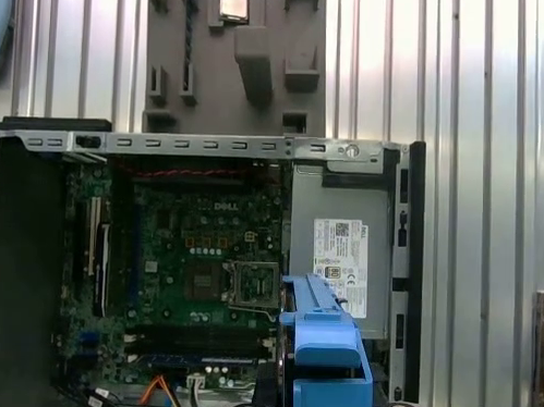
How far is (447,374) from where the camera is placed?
48.6cm

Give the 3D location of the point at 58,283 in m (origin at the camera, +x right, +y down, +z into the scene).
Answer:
(-0.234, 0.088, 0.479)

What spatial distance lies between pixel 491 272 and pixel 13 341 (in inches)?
19.56

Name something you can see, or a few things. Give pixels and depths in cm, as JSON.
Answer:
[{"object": "disk", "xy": [325, 374], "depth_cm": 12.1}]

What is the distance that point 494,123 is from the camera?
19.86 inches

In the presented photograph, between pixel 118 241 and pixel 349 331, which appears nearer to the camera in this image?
pixel 349 331

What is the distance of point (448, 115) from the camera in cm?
50.7

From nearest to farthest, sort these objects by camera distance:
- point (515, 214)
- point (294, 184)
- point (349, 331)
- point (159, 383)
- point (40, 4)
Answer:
point (349, 331) < point (294, 184) < point (159, 383) < point (515, 214) < point (40, 4)

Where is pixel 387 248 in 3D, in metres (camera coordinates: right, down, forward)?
(0.091, 0.036, 0.337)

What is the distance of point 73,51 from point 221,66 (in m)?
0.18

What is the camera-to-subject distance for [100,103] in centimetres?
52.0

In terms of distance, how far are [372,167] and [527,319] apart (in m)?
0.32

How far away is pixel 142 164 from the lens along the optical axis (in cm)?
35.1

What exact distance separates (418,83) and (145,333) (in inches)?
16.71

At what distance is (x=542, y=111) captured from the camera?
504 millimetres

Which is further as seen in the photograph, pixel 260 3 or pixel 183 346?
pixel 260 3

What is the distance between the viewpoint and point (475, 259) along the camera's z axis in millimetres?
494

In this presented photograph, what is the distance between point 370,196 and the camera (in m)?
0.34
